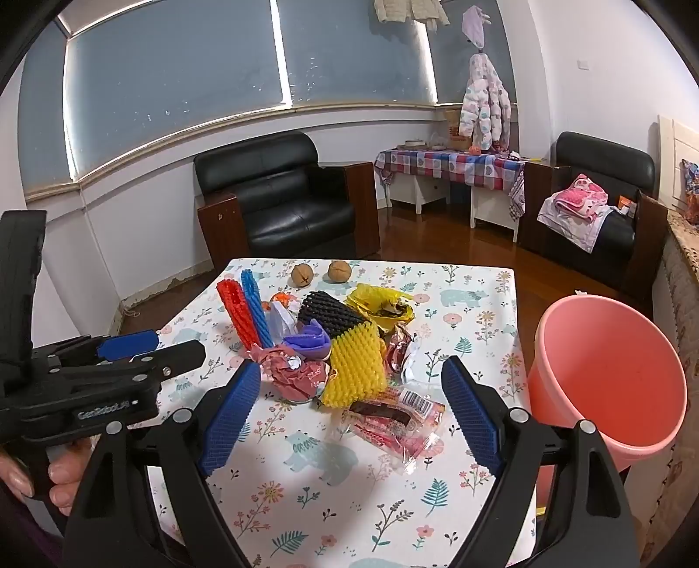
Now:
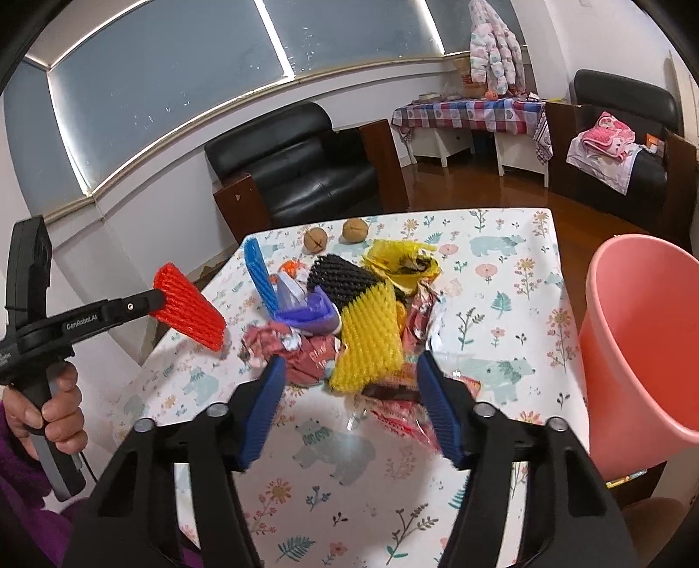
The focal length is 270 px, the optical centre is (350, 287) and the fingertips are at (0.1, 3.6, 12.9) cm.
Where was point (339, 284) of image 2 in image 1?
[329, 319]
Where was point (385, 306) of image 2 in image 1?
[371, 341]
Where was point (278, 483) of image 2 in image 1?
[270, 485]
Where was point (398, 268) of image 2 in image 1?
[378, 310]
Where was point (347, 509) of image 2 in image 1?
[335, 505]
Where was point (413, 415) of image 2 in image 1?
[390, 429]
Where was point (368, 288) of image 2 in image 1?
[355, 325]
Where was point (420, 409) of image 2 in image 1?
[396, 424]
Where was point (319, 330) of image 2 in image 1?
[315, 356]
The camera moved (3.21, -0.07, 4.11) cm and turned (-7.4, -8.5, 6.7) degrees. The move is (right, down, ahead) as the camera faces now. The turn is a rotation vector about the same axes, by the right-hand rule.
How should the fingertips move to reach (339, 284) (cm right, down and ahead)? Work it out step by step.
Match in image 1: (329, 319)
Lens distortion: small
Without the rotation = (329, 319) rotated by (7.4, 8.5, -6.7) degrees = (371, 284)
Parallax in x = 371 - 339 = 32 px
Pixels from centre = 371 - 350 = 21 px
Depth = (focal length × move right - pixels from centre × move ahead) / parallax = (270 × 3.21 - 21 × 4.11) / 32 = (866.7 - 86.31) / 32 = 780.39 / 32 = 24.4 cm
Right of the camera = (x - centre x) × depth / focal length = (339 - 350) × 24.4 / 270 = -1.0 cm
Down from the camera = (y - centre y) × depth / focal length = (284 - 287) × 24.4 / 270 = -0.3 cm
Offset = (right, down, depth) - fingertips = (-1.0, -0.3, 24.4) - (0.1, 3.6, 12.9) = (-1.1, -3.9, 11.5) cm
Is that point where the fingertips would close? no
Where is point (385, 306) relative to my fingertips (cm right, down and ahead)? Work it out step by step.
Match in image 1: (371, 341)
Lens distortion: small
Without the rotation = (371, 341) rotated by (7.4, 8.5, -6.7) degrees = (416, 301)
Parallax in x = 416 - 385 = 31 px
Pixels from centre = 416 - 350 = 66 px
Depth = (focal length × move right - pixels from centre × move ahead) / parallax = (270 × 3.21 - 66 × 4.11) / 31 = (866.7 - 271.26) / 31 = 595.44 / 31 = 19.2 cm
Right of the camera = (x - centre x) × depth / focal length = (385 - 350) × 19.2 / 270 = 2.5 cm
Down from the camera = (y - centre y) × depth / focal length = (306 - 287) × 19.2 / 270 = 1.4 cm
Offset = (right, down, depth) - fingertips = (2.5, 1.4, 19.2) - (0.1, 3.6, 12.9) = (2.4, -2.2, 6.3) cm
Is that point where the fingertips would close? no
